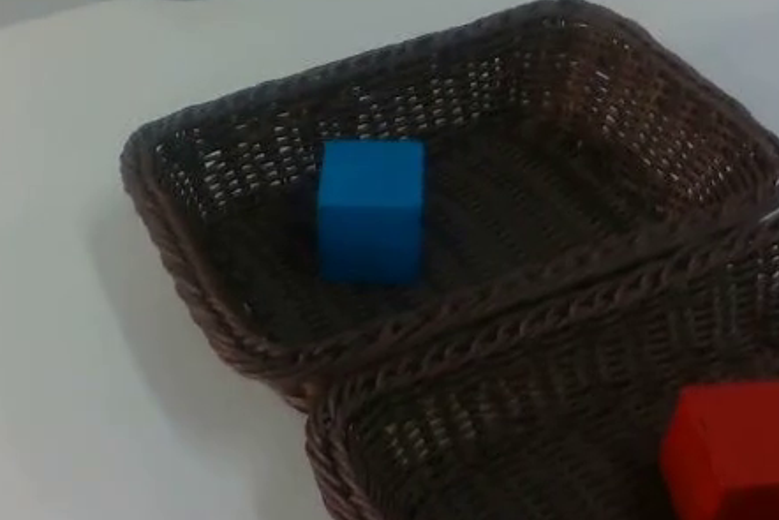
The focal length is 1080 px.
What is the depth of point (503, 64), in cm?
60.8
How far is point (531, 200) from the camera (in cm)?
57.6
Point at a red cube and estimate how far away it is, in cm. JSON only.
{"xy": [746, 446], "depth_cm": 40.8}
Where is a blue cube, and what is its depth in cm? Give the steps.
Pixel: (369, 196)
Opposite edges: (370, 141), (370, 282)
Apparent size = 282 − 141 = 141 px
Physical size ≈ 6.9 cm
Depth = focal length × physical size / apparent size = 1080 × 6.9 / 141 = 52.9 cm
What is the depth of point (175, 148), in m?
0.56
